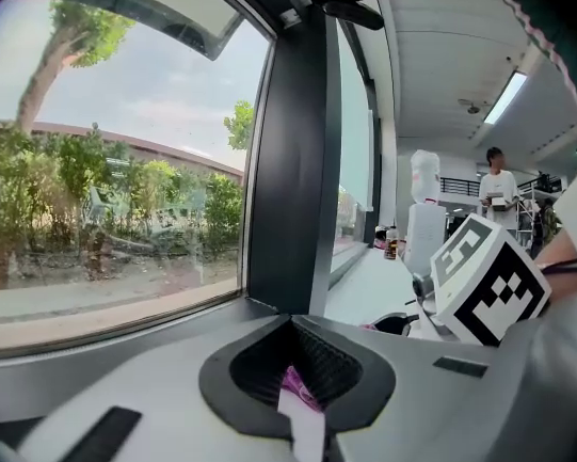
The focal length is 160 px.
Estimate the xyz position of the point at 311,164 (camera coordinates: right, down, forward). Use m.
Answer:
(0.029, -0.083, 0.193)

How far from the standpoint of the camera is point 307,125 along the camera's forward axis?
0.197 meters

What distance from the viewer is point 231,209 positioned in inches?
9.61

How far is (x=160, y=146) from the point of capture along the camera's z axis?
14.8 centimetres

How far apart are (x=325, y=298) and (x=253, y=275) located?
0.396ft

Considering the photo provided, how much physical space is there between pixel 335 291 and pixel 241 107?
478 mm

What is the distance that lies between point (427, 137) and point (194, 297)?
460.8 centimetres

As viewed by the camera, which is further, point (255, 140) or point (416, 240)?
point (416, 240)

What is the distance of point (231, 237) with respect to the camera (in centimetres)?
24.9

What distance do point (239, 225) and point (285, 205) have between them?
90 mm

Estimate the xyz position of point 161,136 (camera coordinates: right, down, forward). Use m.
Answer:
(-0.148, -0.113, 0.146)

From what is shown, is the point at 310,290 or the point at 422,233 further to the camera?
the point at 422,233

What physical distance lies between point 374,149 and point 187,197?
202.0 cm

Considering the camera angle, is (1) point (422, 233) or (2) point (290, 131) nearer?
(2) point (290, 131)

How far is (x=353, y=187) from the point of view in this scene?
92.8 cm

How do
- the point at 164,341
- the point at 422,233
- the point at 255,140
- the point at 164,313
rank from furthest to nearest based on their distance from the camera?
the point at 422,233 > the point at 255,140 > the point at 164,313 > the point at 164,341

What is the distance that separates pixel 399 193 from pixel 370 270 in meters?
2.191

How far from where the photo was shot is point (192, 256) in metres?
0.197

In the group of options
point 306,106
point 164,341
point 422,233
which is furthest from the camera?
point 422,233

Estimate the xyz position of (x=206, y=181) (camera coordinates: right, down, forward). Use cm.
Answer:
(-11.3, -6.8, 20.4)

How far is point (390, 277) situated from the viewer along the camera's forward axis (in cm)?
58.4

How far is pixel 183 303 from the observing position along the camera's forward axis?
18.3 cm

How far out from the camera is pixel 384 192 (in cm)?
225.7
